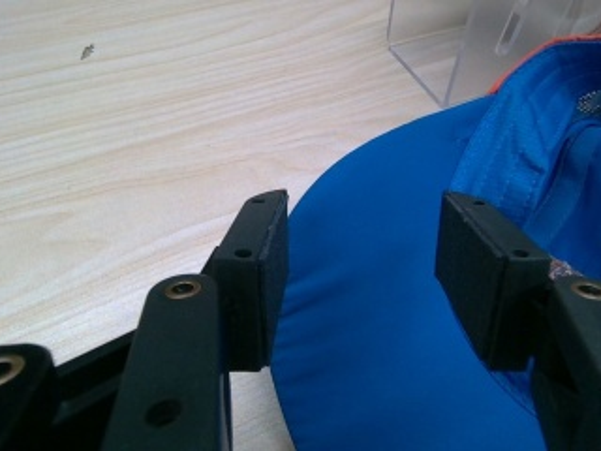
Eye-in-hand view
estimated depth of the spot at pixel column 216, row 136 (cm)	21.4
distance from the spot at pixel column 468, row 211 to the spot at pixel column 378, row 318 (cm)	7.0
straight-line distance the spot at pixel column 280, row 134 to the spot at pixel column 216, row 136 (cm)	3.3
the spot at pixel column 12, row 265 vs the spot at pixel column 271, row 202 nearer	spot at pixel column 271, row 202
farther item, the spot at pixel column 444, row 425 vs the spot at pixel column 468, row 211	spot at pixel column 444, row 425
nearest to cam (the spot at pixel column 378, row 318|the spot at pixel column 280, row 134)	spot at pixel column 378, row 318
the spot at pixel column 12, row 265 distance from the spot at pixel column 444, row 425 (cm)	17.7
